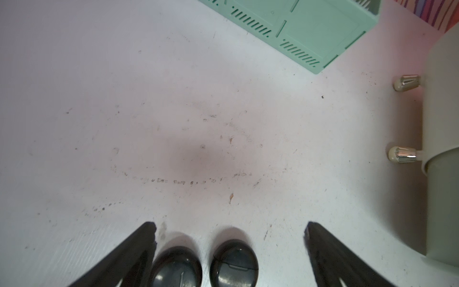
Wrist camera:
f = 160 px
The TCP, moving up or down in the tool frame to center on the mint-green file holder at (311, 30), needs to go 0.11 metres up.
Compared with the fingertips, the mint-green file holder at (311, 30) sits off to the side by 0.10 metres to the right.
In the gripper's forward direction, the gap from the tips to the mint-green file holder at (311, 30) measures 0.17 metres.
